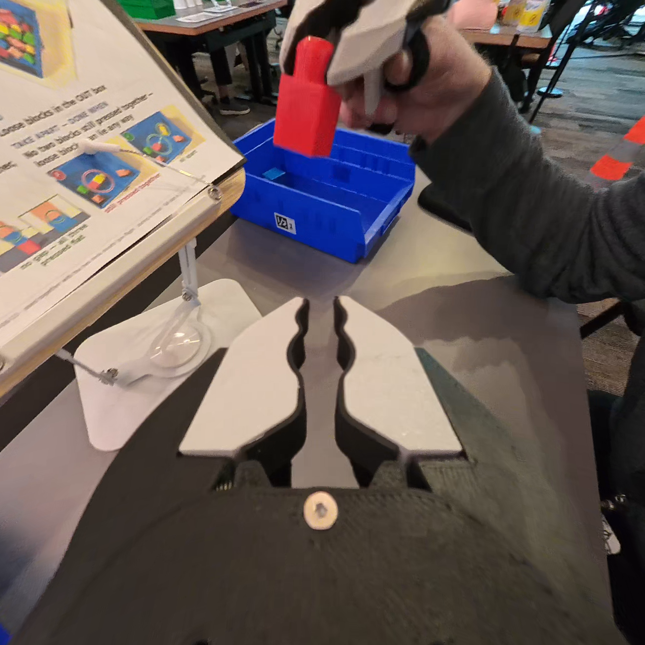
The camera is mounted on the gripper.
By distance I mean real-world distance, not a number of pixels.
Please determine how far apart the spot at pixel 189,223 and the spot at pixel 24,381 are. Approximately 31.3 centimetres.
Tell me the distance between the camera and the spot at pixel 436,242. Approximately 47.2 centimetres.
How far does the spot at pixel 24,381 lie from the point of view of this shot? Approximately 32.9 centimetres.
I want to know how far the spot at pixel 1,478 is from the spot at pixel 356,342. Approximately 40.6 centimetres.
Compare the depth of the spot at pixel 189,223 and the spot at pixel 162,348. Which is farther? The spot at pixel 162,348.
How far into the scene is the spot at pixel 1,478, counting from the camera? Approximately 27.2 centimetres.
